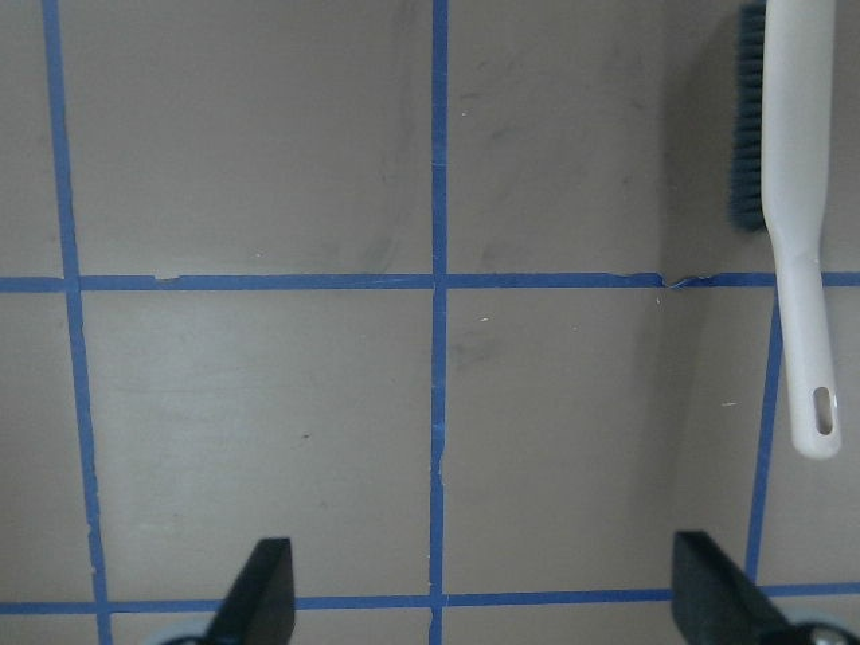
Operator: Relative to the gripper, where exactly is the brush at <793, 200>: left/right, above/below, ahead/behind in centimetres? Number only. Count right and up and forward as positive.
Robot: 20.1, 11.1, 21.8
